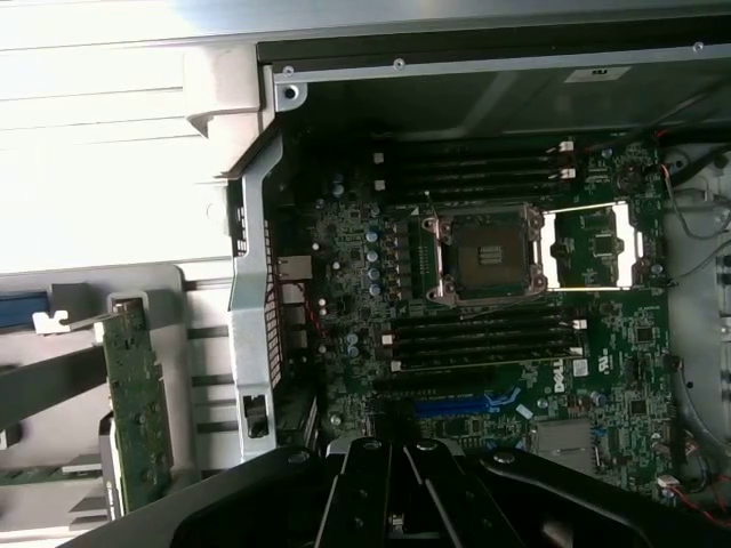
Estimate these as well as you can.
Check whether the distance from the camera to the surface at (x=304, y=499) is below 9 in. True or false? True.
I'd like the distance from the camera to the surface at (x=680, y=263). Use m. About 0.362 m.
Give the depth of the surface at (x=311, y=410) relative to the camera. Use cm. About 30.6 cm.
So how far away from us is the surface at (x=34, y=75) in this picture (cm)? About 36.3 cm.
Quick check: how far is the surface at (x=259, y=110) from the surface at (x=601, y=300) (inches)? About 11.7 in.
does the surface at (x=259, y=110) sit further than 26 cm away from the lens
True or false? False.
